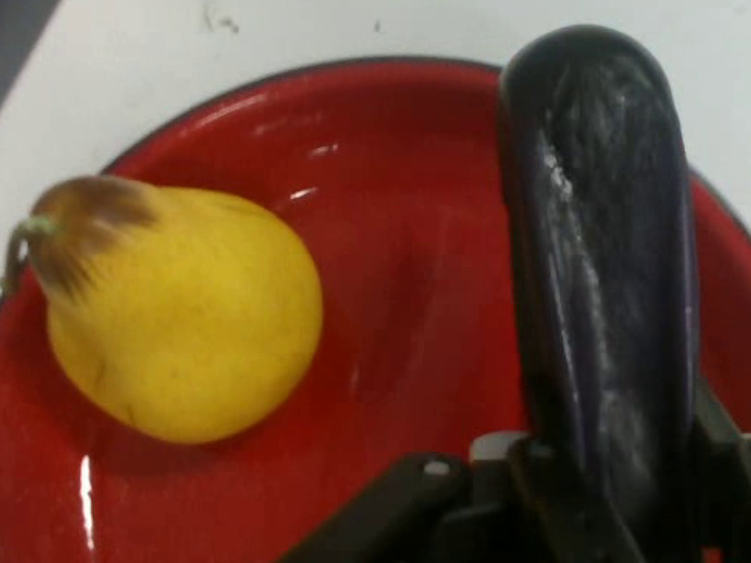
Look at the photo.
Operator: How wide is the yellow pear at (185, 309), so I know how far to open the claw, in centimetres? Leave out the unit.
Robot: 9.7
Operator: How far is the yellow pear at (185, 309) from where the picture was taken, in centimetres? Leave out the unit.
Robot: 25.6
